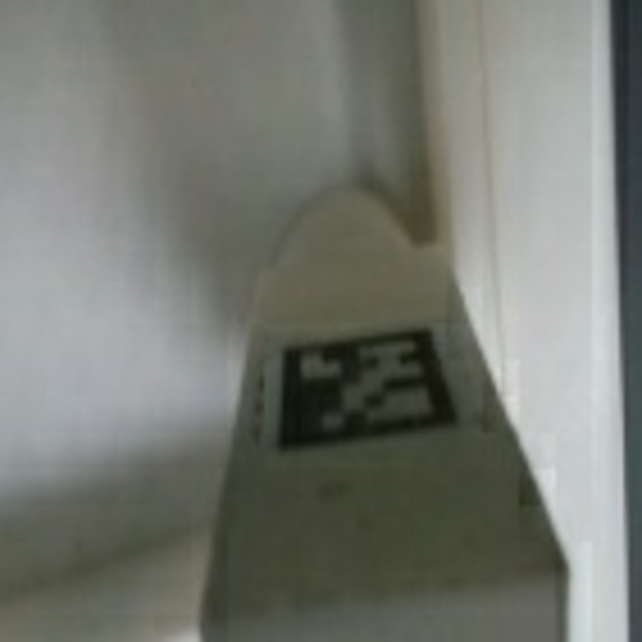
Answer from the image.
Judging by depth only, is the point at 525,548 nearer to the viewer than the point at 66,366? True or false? true
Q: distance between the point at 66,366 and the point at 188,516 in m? 0.030
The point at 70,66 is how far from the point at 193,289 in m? 0.032
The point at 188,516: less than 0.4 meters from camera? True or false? true
